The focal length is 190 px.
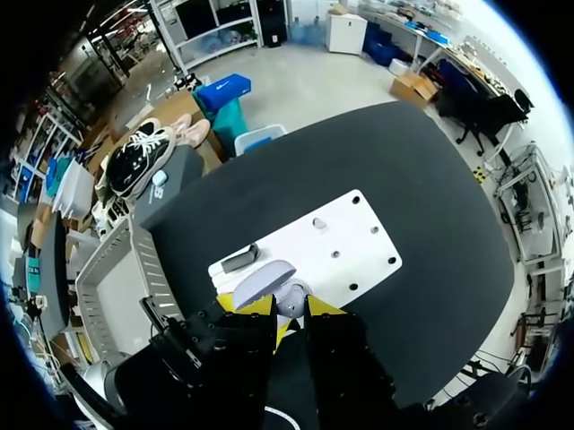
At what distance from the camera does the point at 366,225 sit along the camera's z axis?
30.3 cm

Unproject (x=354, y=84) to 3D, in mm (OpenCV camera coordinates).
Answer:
(650, -1437, 1461)

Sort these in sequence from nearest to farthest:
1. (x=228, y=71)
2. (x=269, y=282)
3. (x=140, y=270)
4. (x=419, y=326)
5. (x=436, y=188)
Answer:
(x=269, y=282), (x=140, y=270), (x=419, y=326), (x=436, y=188), (x=228, y=71)

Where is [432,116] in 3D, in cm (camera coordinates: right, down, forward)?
(148.2, -113.3, 131.8)

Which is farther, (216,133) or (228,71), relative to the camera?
(228,71)

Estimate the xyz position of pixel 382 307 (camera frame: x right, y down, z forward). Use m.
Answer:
(0.155, 0.140, 0.272)

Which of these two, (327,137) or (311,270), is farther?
(327,137)

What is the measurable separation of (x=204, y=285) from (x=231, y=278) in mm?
58

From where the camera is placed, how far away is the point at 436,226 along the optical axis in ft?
0.987

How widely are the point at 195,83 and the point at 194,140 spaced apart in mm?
880

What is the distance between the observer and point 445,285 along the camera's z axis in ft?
0.885

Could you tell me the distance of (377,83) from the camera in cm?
146.5

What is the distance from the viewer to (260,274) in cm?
10.3

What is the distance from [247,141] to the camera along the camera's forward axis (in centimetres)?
106.8

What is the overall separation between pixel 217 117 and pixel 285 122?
570 millimetres

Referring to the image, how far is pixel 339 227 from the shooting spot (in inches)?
12.00

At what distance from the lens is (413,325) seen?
257mm

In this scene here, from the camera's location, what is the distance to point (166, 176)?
1.670 feet

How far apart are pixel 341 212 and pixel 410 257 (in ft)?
0.507

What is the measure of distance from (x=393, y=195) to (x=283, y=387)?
0.408 meters

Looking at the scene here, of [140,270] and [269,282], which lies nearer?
[269,282]

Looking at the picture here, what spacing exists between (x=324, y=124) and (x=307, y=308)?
1.294 ft

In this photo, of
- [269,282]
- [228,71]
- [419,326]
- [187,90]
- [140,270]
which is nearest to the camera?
[269,282]
